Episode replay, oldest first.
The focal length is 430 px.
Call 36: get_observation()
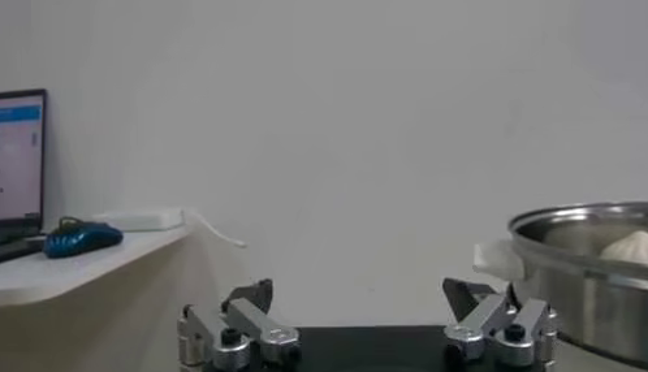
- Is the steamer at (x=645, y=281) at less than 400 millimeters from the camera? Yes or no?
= yes
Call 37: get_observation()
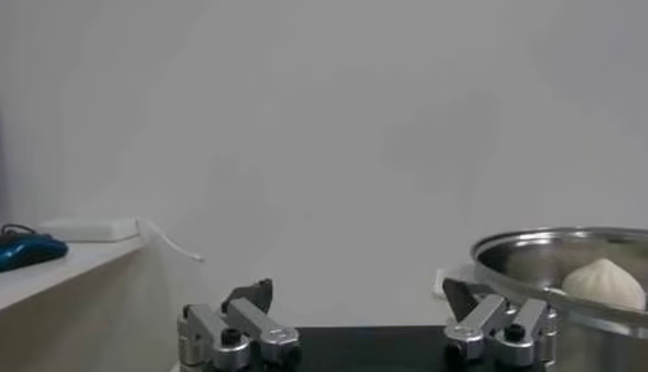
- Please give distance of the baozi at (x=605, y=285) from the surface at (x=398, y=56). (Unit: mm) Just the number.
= 421
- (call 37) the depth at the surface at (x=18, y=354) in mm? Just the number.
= 723
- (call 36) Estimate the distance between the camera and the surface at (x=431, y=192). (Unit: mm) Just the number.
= 688
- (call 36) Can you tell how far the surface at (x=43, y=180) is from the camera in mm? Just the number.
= 745
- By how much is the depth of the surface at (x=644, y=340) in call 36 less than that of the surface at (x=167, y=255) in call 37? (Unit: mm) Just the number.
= 425
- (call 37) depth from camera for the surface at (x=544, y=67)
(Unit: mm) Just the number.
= 646
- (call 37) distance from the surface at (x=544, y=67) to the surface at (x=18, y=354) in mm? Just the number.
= 972
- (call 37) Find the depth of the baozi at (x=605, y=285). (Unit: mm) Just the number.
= 412
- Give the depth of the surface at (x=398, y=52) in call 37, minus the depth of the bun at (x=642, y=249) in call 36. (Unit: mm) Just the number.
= 238
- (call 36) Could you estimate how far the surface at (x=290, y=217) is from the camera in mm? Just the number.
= 716
